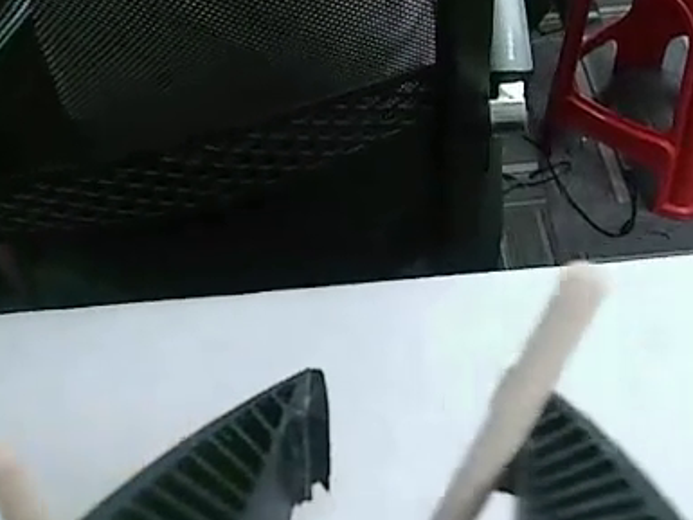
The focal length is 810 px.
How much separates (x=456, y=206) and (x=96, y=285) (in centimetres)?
33.2

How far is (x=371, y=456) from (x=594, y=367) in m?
0.102

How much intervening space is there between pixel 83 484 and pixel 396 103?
0.378 metres

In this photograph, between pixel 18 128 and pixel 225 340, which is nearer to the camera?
pixel 225 340

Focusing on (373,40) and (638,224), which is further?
(638,224)

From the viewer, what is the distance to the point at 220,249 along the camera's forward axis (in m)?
0.710

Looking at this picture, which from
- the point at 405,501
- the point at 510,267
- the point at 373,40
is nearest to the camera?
the point at 405,501

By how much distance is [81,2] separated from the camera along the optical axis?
538 mm

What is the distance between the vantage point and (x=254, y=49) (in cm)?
56.6

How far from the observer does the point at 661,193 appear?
4.223ft

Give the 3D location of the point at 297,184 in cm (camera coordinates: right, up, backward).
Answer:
(-4.0, 6.2, -66.8)

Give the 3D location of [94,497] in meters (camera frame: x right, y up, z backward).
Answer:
(-0.103, -0.098, -0.337)

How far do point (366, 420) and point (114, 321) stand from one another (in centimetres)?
13.8

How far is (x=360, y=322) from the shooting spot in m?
0.375

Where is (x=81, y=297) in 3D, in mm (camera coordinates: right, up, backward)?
(-244, -35, -760)

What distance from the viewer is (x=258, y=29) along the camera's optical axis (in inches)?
21.73

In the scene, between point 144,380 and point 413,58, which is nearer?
point 144,380

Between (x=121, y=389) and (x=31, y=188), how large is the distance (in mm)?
340

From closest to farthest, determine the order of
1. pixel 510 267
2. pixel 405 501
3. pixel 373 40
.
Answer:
pixel 405 501, pixel 373 40, pixel 510 267

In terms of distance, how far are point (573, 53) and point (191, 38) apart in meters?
0.909

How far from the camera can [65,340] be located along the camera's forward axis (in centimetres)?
39.4

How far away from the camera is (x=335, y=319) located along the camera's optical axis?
37.9cm

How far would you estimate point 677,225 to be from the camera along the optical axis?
1.304 meters
